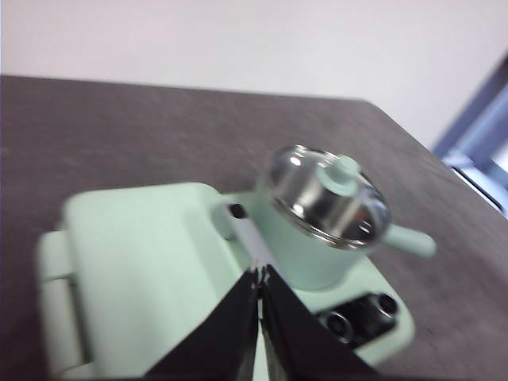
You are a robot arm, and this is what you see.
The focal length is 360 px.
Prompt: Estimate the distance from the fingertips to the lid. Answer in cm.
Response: 27.3 centimeters

